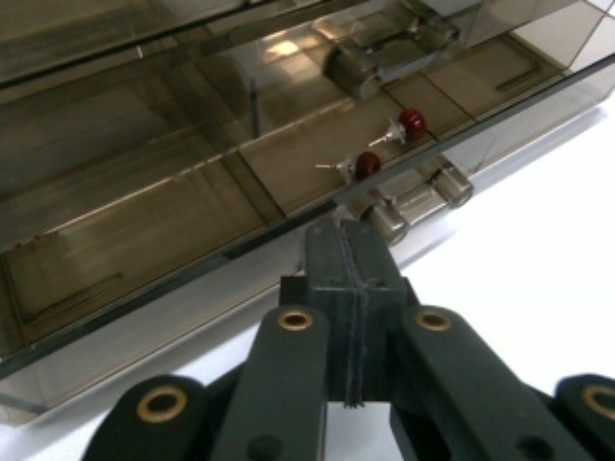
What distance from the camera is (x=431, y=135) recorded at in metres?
0.161

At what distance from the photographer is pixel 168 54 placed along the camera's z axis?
0.239 ft

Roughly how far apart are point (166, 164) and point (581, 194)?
0.144 m

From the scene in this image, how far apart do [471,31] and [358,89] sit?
2.04 inches

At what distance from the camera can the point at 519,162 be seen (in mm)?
159

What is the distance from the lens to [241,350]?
103 mm

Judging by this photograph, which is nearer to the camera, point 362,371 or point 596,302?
point 362,371

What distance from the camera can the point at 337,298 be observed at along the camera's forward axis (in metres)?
0.073

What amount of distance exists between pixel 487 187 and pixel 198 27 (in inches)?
4.59

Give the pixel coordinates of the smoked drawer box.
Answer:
(177, 183)

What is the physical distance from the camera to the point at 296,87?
0.317 ft

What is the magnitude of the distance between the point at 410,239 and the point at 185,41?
0.093 metres

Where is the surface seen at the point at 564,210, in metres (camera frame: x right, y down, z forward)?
(0.090, -0.007, 0.149)

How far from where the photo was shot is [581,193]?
0.503ft

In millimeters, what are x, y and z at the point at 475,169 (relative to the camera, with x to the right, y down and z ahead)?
(61, -22, 153)

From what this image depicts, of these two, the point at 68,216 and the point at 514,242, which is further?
the point at 514,242

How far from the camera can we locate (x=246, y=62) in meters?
0.084

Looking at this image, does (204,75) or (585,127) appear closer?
(204,75)
